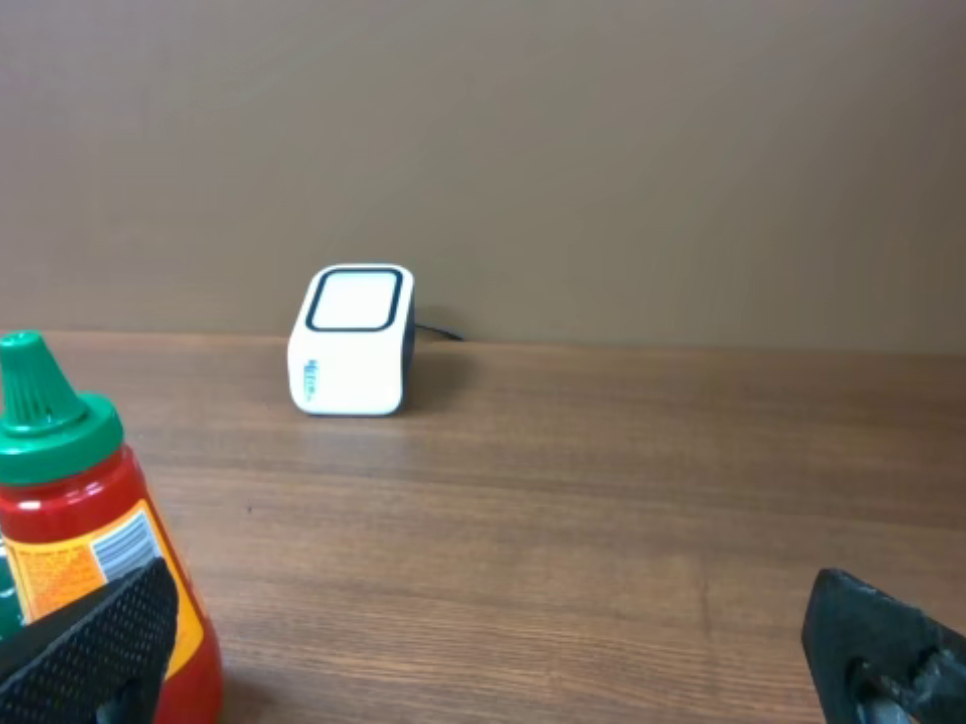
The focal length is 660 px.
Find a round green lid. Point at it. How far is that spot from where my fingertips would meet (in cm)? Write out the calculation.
Where the fingertips would meet: at (489, 599), depth ~ 9.5 cm
Round green lid: at (51, 439), depth ~ 20.6 cm
Forward = object depth - fingertip depth = 20.6 - 9.5 = 11.1 cm
Right of the fingertips ~ -14.0 cm
Down from the fingertips ~ -0.9 cm
Straight-line distance = sqrt(forward**2 + right**2 + down**2) = sqrt(11.1**2 + (-14.0)**2 + (-0.9)**2) = 17.9 cm
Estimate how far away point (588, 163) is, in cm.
56.2
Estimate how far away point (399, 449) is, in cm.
47.3
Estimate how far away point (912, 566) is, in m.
0.356
